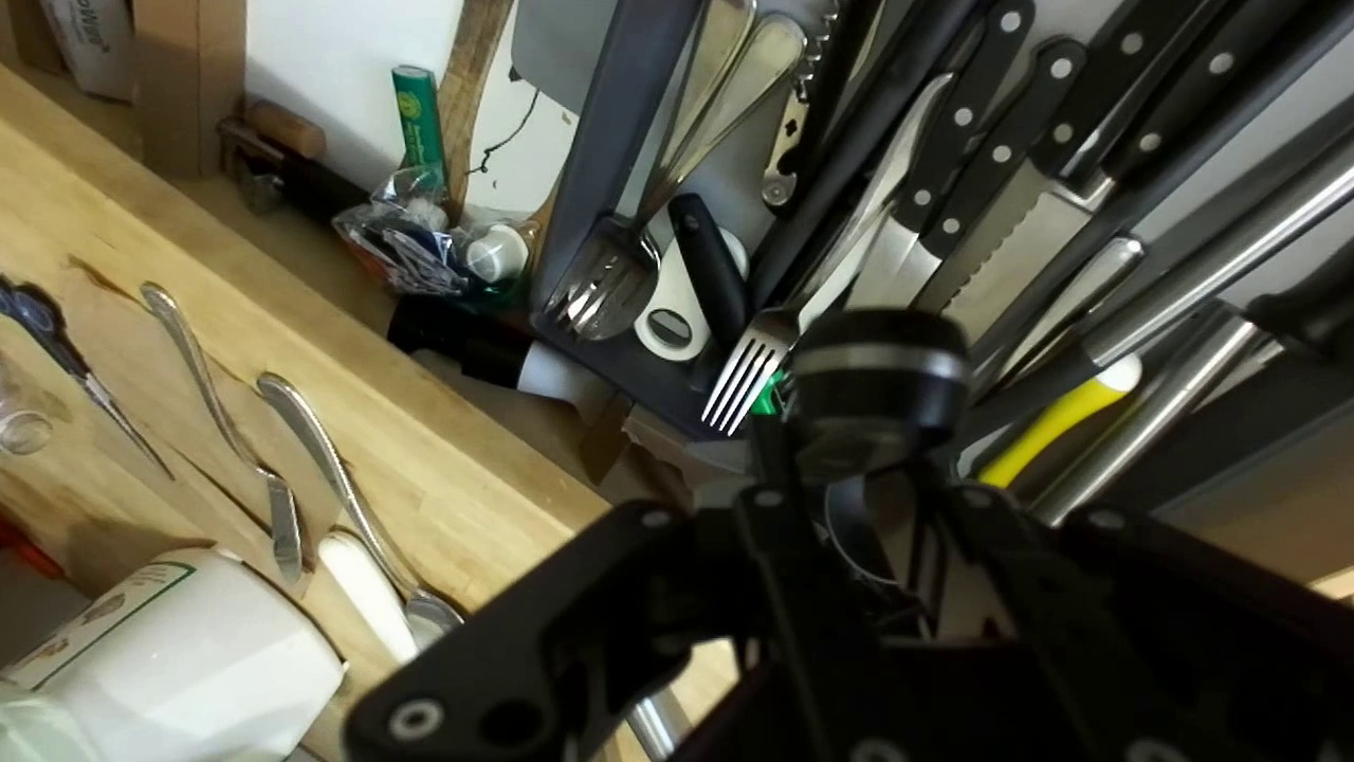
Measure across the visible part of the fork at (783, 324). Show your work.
Real size ≈ 18.1 cm
Edges: (710, 424), (915, 146)
Size in the image = √((915 - 710)² + (424 - 146)²) = 345 px
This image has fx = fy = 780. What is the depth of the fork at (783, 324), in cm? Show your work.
Distance from the camera = focal length · real size / size in the image = 780 · 18.1 / 345 = 40.9 cm
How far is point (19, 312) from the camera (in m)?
0.42
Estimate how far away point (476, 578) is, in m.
0.39
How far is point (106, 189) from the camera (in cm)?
33.0
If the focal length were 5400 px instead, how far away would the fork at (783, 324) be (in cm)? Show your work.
Distance from the camera = focal length · real size / size in the image = 5400 · 18.1 / 345 = 283.3 cm
